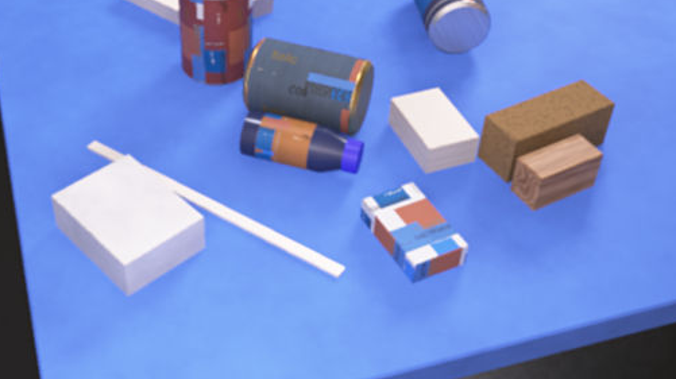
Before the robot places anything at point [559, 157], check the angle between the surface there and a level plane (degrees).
0°.
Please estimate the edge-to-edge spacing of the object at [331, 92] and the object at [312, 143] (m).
0.009 metres.
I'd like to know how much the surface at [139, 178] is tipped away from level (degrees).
0°.
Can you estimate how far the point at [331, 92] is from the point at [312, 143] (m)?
0.054 metres.
